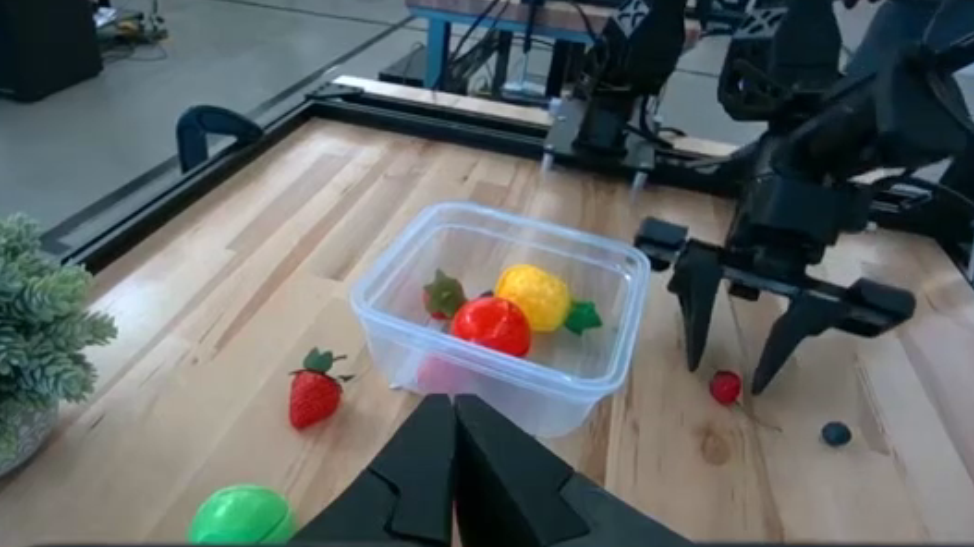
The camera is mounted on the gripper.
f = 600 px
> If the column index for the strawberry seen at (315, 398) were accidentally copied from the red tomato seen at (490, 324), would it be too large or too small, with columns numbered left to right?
too large
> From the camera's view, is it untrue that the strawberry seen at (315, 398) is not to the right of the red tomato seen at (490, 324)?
no
